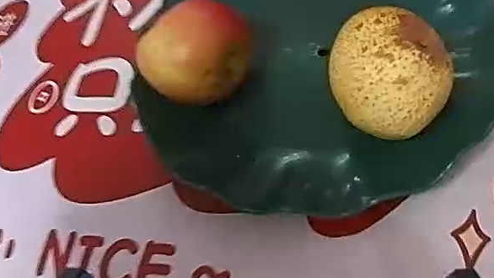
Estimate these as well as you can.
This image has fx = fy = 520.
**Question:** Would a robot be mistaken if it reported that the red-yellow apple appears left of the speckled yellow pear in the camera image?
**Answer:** No.

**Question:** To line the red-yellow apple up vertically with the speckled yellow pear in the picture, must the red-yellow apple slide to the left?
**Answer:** No.

